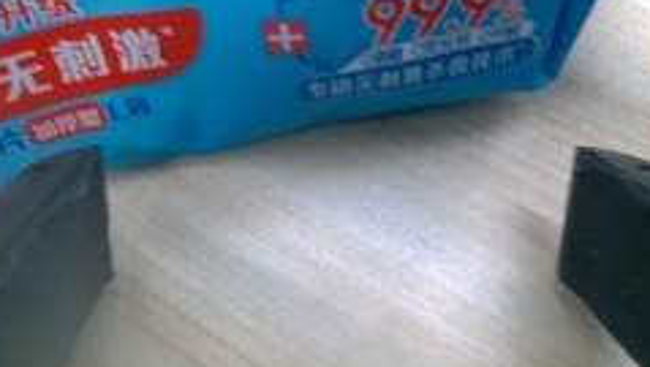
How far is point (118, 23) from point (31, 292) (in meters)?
0.043

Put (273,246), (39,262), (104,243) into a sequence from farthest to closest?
1. (273,246)
2. (104,243)
3. (39,262)

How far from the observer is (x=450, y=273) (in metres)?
0.108

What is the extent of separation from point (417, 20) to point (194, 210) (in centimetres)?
5.3

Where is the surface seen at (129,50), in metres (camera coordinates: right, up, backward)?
(-0.031, 0.021, -0.091)

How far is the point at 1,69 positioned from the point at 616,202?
92mm

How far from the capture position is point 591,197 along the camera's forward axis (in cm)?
8.4

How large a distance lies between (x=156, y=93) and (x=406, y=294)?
0.056m

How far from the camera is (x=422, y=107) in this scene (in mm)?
120

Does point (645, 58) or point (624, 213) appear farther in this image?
point (645, 58)

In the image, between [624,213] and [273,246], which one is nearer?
[624,213]

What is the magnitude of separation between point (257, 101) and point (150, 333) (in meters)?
0.044

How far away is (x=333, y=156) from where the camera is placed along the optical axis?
4.57 inches

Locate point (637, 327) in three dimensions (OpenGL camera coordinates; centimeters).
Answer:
(3.9, -1.8, -7.8)

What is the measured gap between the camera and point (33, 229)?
6.7 cm

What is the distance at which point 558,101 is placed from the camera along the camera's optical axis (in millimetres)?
122

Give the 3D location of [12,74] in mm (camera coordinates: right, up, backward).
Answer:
(-50, 17, -90)

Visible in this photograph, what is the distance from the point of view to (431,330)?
4.08 inches

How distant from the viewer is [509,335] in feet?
0.340

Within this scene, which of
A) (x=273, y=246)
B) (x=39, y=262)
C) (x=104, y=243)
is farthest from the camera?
(x=273, y=246)

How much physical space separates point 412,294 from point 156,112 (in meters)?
0.055

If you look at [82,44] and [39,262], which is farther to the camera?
[82,44]

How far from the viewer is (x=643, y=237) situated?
0.076 m
